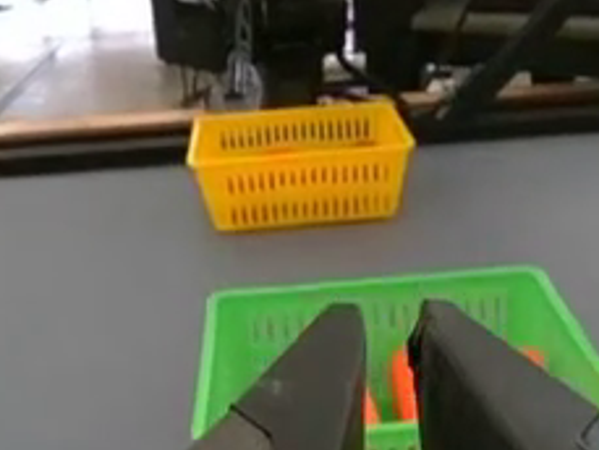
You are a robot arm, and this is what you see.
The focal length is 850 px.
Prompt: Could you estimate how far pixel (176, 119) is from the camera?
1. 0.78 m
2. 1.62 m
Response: 1. 0.78 m

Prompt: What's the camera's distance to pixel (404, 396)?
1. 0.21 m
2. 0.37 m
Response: 2. 0.37 m

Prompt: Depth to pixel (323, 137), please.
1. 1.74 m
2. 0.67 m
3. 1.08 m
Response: 2. 0.67 m

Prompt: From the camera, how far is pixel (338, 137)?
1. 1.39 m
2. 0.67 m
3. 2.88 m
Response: 2. 0.67 m

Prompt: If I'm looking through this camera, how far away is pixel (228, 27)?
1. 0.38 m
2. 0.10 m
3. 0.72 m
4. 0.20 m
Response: 3. 0.72 m

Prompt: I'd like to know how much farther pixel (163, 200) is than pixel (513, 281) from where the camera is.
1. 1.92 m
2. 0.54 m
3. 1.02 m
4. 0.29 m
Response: 4. 0.29 m

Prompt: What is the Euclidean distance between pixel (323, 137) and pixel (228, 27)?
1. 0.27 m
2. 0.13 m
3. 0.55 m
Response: 2. 0.13 m

